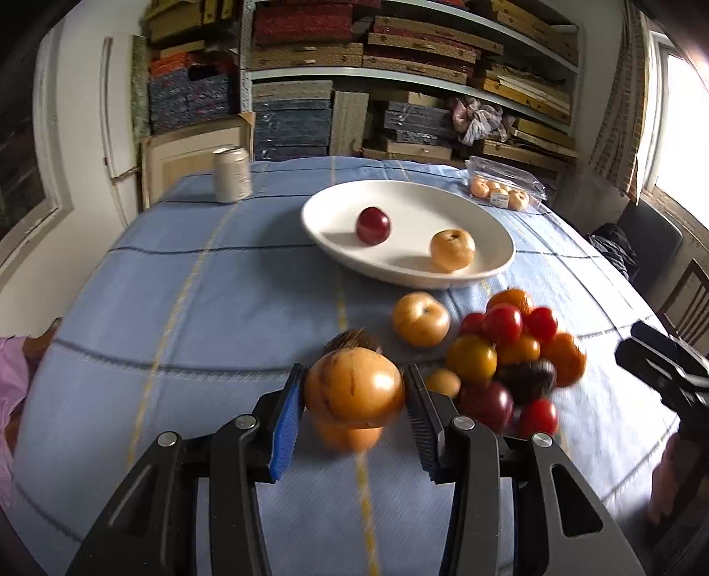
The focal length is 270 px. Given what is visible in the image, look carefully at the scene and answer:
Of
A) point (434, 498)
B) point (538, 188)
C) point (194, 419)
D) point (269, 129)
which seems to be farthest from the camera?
point (269, 129)

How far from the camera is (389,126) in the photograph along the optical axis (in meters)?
1.15

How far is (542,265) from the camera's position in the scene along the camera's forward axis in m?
0.33

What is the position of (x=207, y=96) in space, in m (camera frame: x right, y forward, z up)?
(-0.775, 0.958, 1.069)

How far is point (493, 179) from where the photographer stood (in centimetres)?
49.1

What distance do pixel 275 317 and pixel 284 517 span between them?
0.16m

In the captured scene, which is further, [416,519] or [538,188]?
[538,188]

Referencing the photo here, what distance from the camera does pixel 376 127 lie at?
4.088 ft

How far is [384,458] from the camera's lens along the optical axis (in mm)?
145

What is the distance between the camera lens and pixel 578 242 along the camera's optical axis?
40.9cm

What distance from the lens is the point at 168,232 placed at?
1.036ft

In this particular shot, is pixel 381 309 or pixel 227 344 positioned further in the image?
pixel 381 309

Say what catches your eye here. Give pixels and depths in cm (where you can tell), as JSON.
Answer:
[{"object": "blue checked tablecloth", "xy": [186, 319], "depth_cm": 21.2}, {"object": "large yellow-orange fruit", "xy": [354, 384], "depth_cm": 10.0}, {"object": "white oval dish", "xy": [443, 275]}, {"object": "tan round fruit", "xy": [452, 250], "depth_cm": 25.2}, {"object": "drink can", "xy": [231, 174], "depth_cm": 36.2}, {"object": "dark red plum", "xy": [373, 226], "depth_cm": 28.2}]

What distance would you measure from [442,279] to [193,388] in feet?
0.70

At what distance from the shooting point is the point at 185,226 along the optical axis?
332 millimetres

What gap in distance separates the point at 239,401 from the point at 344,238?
210mm

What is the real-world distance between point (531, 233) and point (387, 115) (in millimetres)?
1087

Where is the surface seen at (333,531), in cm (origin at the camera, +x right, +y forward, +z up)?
(-1.3, 11.0, -12.5)
